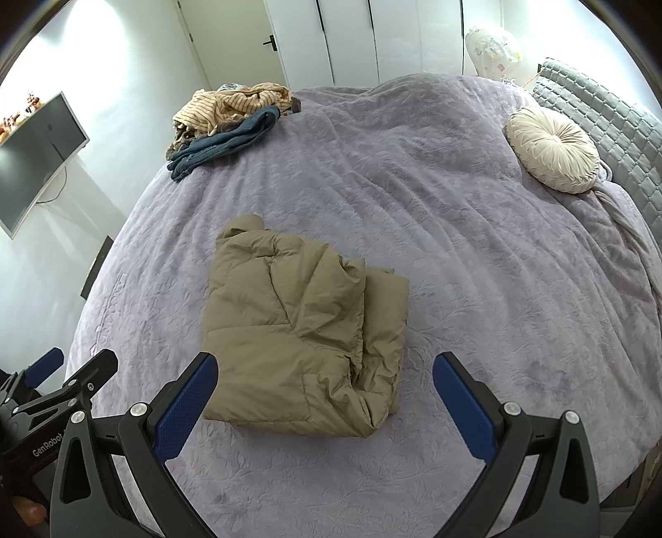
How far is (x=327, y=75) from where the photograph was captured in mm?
1559

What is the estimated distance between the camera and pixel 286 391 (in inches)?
10.59

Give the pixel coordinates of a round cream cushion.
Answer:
(552, 149)

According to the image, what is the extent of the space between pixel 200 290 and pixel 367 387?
1.274 feet

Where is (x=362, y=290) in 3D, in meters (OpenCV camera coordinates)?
(0.050, 0.010, 0.339)

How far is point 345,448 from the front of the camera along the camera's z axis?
0.310 metres

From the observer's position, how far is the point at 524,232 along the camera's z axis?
46.6cm

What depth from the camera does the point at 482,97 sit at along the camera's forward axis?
1.996ft

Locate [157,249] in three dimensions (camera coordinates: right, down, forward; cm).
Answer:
(-44.8, -8.9, 57.5)

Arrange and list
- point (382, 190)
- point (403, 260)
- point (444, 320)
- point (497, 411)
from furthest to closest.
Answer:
point (382, 190)
point (403, 260)
point (444, 320)
point (497, 411)

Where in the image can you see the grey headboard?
(612, 132)

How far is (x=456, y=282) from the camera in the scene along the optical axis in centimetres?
43.3

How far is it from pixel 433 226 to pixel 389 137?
34.6 centimetres

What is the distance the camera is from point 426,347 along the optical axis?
37.8 cm

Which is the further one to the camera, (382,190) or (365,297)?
(382,190)

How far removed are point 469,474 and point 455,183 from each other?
0.647 meters

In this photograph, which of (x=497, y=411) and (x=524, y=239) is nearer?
(x=497, y=411)

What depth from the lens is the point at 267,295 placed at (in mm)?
337

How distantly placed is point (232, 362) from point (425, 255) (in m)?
0.393
